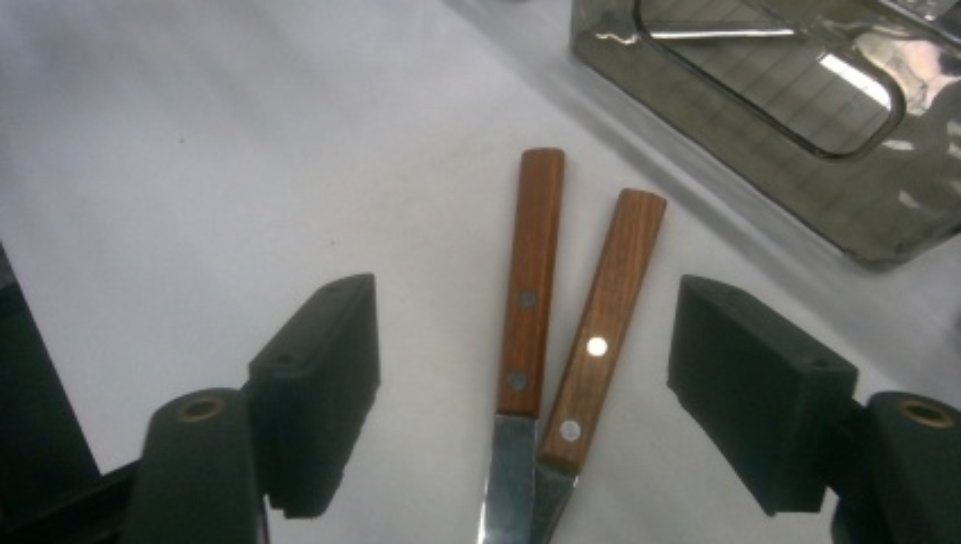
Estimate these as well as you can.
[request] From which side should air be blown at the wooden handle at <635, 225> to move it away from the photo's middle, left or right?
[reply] left
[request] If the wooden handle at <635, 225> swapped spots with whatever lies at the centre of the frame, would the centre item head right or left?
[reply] right
